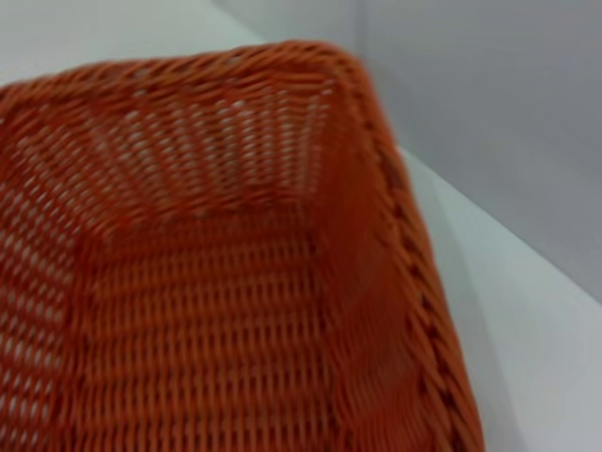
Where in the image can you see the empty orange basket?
(206, 311)

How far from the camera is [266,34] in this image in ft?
1.444

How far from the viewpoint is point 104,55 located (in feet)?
1.423

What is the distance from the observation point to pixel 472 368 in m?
0.282

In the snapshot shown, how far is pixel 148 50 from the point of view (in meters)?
0.433

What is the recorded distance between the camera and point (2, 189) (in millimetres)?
287
